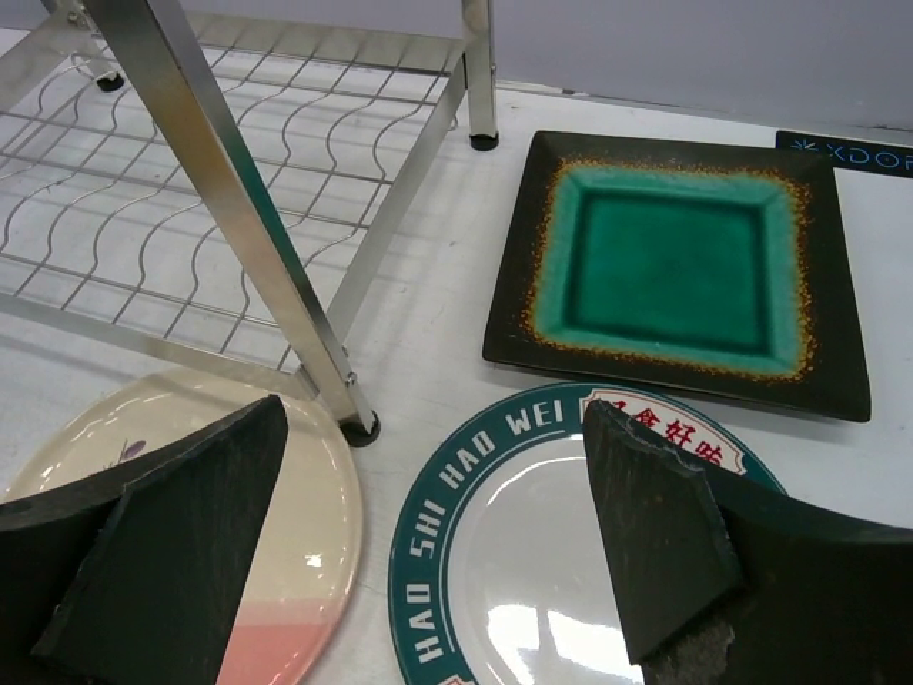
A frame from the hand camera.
**The dark teal plate seen at 682,264: how wide? Measure in cm. Digits only.**
21.0

**What distance is the dark teal plate seen at 682,264 from the camera at? Measure in cm. Digits only.**
35.9

**Distance of the dark teal plate seen at 682,264 relative to the white teal-rimmed plate seen at 502,600? Measure in cm. Digits only.**
23.3

